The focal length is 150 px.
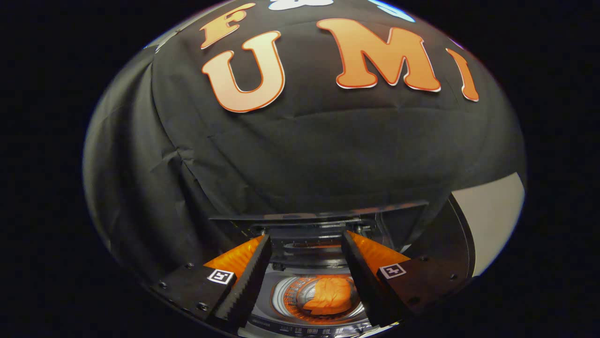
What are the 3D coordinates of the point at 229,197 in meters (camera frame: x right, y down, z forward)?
(-0.400, 0.164, 0.732)

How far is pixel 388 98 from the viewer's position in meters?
0.351

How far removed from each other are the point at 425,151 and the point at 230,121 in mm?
749

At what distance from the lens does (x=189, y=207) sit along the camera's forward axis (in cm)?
57.8

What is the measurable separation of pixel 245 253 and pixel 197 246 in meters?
0.822

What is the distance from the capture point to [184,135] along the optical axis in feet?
1.633

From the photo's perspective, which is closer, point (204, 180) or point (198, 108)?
point (198, 108)

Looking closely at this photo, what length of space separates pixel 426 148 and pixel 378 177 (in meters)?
0.244

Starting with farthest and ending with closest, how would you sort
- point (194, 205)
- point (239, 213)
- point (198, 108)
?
point (239, 213) > point (194, 205) > point (198, 108)

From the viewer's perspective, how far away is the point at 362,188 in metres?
0.591

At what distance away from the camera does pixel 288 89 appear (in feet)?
1.283

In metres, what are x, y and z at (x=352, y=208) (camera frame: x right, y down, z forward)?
(0.231, 0.207, 0.682)

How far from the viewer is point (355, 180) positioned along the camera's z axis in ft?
1.873

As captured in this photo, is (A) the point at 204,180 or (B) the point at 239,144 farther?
(A) the point at 204,180

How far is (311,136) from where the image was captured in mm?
486

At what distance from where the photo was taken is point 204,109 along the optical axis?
461 millimetres

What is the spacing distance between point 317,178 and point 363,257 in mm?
510

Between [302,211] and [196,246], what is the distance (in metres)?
0.662

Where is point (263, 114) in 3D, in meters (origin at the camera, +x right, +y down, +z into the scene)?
(-0.135, -0.216, 0.456)

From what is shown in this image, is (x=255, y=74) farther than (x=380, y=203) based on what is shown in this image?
No

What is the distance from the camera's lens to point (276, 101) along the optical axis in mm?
421

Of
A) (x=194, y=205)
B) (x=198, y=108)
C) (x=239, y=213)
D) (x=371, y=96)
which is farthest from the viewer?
(x=239, y=213)

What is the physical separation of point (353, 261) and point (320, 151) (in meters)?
0.451
